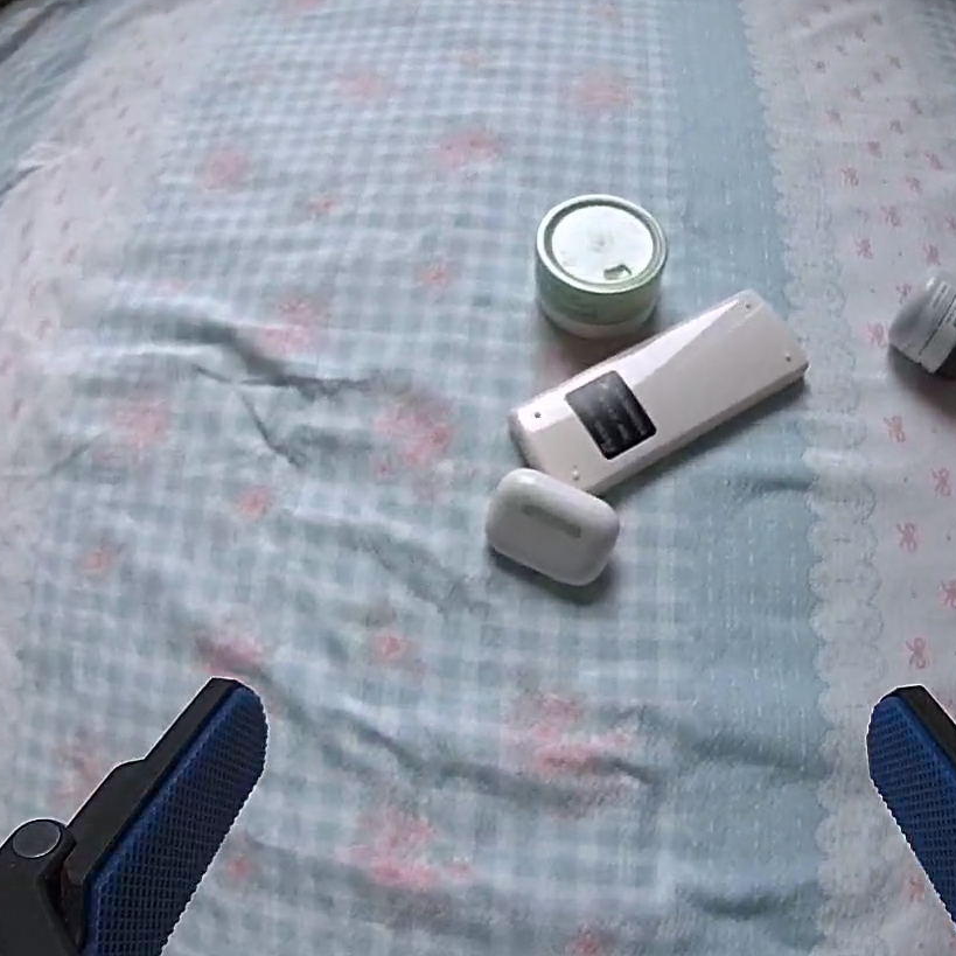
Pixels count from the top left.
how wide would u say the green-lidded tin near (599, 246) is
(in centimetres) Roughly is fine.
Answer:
7 cm
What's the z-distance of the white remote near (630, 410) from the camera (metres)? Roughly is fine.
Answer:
0.35 m
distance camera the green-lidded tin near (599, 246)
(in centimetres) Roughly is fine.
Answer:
36 cm
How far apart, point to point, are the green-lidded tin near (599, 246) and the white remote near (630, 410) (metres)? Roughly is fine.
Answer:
0.09 m
